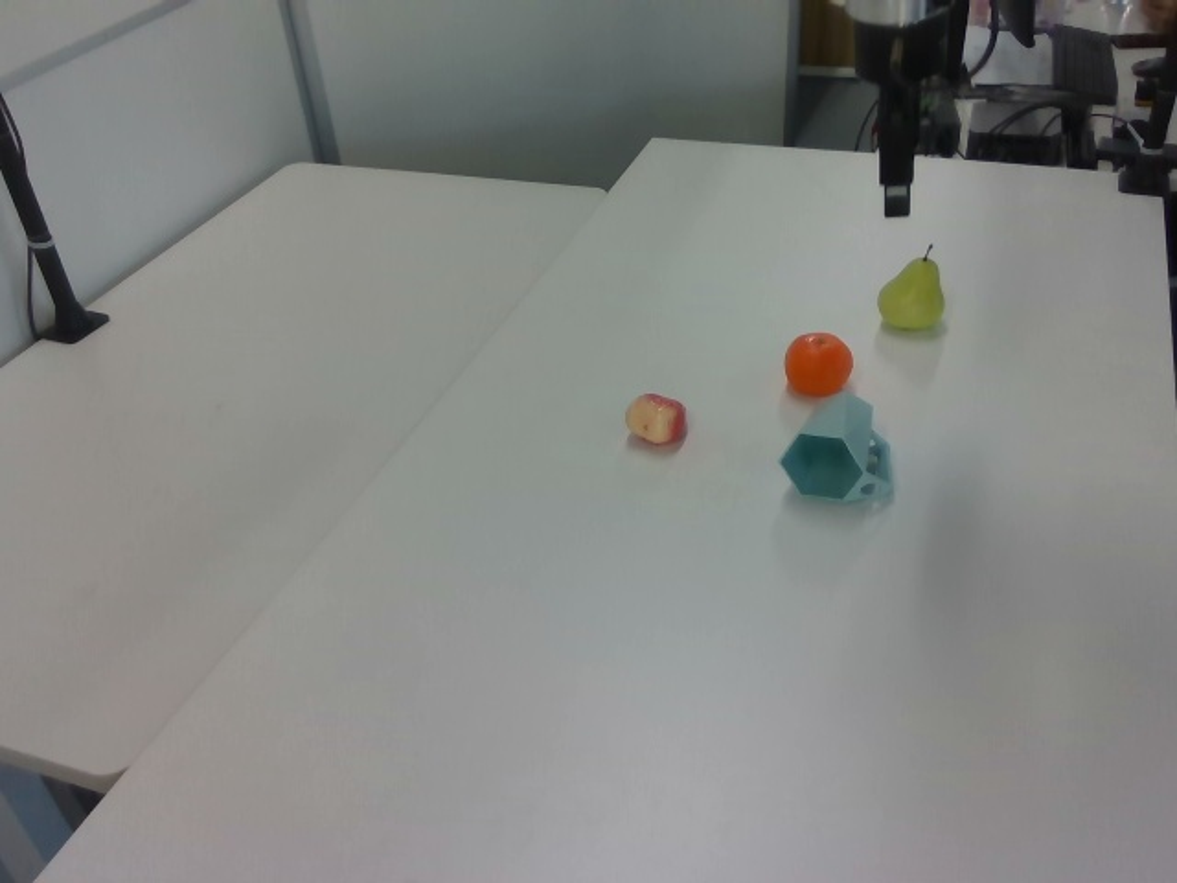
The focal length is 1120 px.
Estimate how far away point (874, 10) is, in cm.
88.2
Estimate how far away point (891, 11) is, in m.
0.877
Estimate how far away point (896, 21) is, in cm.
89.3
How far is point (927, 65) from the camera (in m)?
0.913
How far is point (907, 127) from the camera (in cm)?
91.1
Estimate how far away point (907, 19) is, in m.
0.891
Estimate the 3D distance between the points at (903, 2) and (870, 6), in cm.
2.6
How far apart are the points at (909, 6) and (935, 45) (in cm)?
4.9
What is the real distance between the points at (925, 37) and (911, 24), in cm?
2.0
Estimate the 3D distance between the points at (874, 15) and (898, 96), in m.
0.073
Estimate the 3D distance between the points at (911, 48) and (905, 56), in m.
0.007
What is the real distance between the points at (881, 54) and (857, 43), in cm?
2.6
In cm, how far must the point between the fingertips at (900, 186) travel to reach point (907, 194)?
5.4
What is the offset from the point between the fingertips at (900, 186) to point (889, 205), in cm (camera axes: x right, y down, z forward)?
-2.3, 2.7, -4.7
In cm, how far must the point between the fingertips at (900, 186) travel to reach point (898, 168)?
8.2
